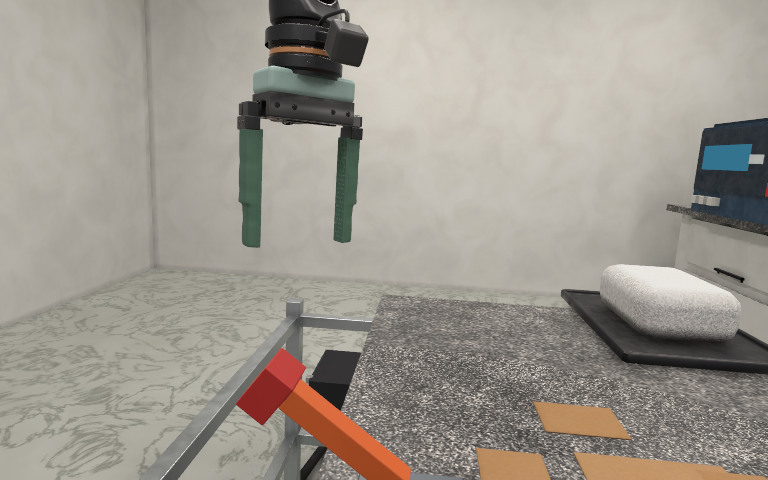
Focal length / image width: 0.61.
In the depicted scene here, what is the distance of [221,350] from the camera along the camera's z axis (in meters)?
2.779

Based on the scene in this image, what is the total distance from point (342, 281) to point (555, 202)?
202.5 cm

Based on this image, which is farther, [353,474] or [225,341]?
[225,341]

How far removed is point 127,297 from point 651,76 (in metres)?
4.528

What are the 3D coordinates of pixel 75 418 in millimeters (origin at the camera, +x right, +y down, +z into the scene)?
(-1317, 762, 2025)

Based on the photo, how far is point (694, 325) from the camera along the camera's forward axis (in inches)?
45.88

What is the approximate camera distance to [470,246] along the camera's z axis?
4247 mm

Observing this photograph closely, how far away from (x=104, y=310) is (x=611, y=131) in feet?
13.680

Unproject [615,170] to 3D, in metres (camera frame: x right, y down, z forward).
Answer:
(1.961, -0.589, 4.021)

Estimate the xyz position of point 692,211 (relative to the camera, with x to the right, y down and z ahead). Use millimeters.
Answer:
(2209, -204, 3398)

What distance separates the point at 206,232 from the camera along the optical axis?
4463 mm

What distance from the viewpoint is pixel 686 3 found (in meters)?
3.759

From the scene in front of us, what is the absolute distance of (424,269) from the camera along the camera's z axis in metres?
4.322

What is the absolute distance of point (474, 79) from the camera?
4006 millimetres

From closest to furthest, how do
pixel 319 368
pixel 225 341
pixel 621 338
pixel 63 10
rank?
1. pixel 621 338
2. pixel 319 368
3. pixel 225 341
4. pixel 63 10

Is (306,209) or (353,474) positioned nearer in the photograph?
(353,474)

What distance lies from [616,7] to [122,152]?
166.40 inches

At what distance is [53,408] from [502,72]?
3.762 meters

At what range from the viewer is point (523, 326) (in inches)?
51.53

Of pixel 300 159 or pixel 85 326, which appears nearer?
pixel 85 326

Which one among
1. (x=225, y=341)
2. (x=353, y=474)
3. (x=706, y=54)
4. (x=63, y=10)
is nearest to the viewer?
(x=353, y=474)

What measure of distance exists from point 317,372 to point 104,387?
1.062m

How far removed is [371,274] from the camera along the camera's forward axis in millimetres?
4378
